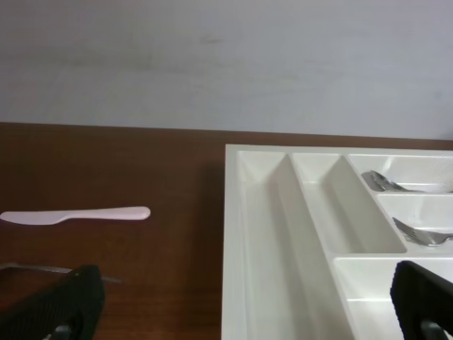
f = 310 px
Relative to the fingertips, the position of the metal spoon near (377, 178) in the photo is higher.
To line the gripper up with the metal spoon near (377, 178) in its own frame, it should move 7 inches right and 5 inches down.
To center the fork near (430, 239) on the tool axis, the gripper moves 9 inches right and 6 inches down.
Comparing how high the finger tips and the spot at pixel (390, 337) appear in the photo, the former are higher.
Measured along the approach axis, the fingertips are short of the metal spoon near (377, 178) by 13 inches.
